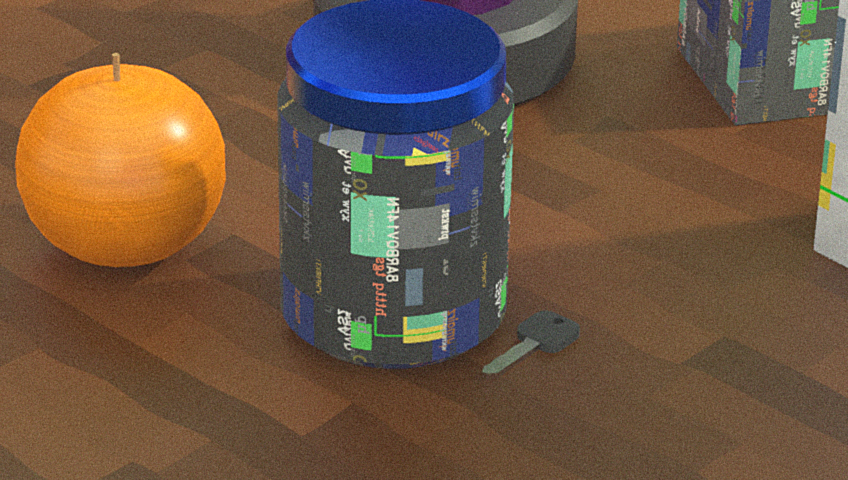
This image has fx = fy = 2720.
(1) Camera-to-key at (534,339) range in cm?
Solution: 95.4 cm
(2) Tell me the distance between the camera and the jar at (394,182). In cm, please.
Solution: 89.7 cm
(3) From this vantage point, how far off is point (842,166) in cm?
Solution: 98.7 cm
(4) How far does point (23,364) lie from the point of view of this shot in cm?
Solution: 94.2 cm
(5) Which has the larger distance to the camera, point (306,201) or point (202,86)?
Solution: Point (202,86)
